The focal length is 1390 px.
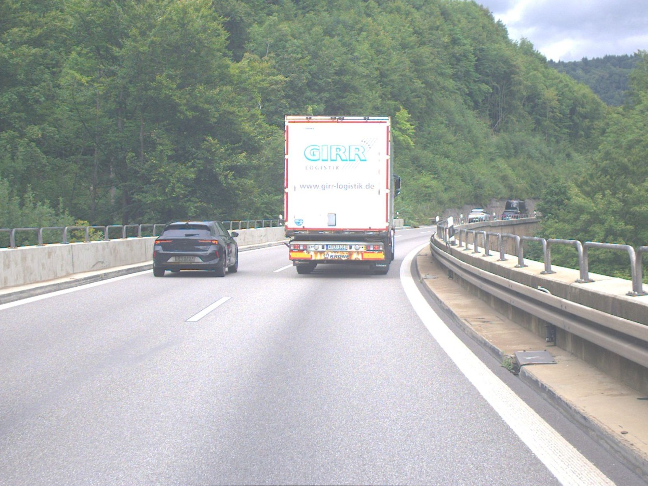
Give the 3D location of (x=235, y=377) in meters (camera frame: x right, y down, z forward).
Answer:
(-0.84, 1.27, 13.16)

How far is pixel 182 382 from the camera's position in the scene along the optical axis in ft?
42.0

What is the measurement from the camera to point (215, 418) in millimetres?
10485

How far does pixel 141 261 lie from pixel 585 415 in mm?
30227

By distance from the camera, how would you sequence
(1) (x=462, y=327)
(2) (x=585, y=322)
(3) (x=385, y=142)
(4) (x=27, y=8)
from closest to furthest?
(2) (x=585, y=322) < (1) (x=462, y=327) < (3) (x=385, y=142) < (4) (x=27, y=8)

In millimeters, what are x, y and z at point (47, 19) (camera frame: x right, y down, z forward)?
(-14101, -11343, 70521)

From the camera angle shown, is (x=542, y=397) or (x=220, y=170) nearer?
(x=542, y=397)

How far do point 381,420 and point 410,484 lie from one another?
2.43m

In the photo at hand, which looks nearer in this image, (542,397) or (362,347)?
(542,397)

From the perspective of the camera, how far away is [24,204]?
6016 centimetres

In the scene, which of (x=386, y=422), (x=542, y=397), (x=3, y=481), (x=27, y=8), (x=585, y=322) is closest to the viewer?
(x=3, y=481)

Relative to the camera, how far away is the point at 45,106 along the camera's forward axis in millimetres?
63857

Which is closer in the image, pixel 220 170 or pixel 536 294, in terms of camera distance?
pixel 536 294

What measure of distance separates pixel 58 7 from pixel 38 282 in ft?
175

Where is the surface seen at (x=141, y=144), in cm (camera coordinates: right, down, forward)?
(-999, -536, 7581)

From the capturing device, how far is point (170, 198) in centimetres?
6917

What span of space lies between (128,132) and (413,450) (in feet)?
226

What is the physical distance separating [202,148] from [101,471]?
6443 cm

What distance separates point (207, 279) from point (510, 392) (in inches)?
815

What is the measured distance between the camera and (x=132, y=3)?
76750 mm

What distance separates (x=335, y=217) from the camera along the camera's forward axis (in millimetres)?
32874

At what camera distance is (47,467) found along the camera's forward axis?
27.7ft

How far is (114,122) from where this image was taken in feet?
251
